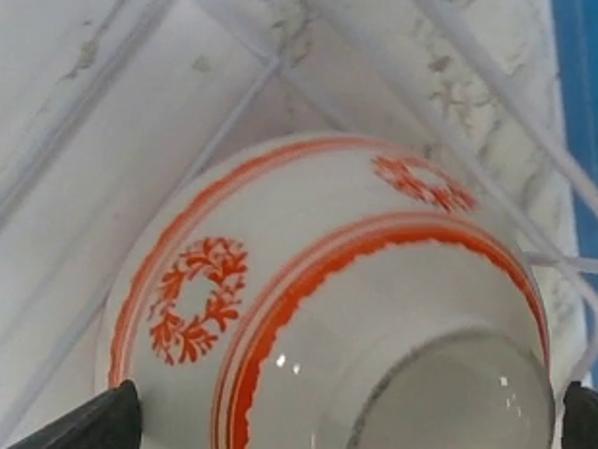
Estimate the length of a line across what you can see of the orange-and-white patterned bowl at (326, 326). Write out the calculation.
Real span ≈ 8.2 cm
Edges: (143, 422), (536, 292)
Span in pixels = √((536 - 143)² + (422 - 292)²) = 414 px
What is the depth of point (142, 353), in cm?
14.7
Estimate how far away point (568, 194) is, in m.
0.25
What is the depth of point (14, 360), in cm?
18.5
